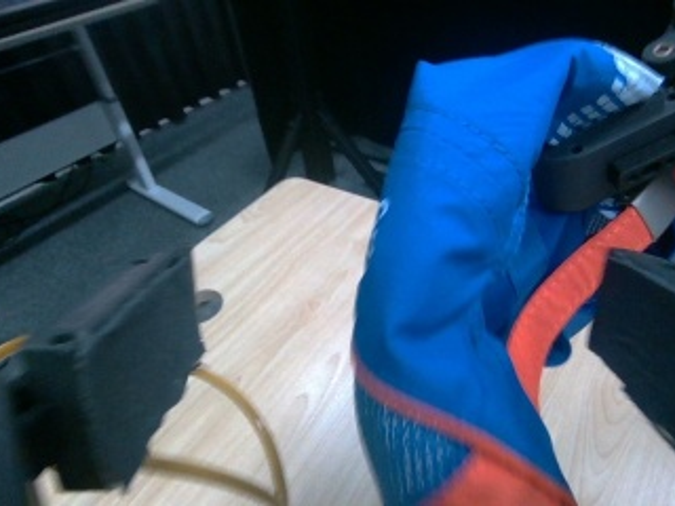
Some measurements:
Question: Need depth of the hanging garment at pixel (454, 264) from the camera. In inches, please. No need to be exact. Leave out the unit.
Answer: 3

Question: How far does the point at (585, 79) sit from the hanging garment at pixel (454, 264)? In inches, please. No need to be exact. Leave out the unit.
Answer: 2

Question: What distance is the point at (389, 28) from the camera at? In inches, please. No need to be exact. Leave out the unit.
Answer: 54

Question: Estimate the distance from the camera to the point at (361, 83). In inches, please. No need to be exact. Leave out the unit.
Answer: 63

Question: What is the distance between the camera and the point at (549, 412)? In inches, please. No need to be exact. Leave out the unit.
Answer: 14

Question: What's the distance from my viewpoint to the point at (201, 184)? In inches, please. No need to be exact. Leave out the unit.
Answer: 72

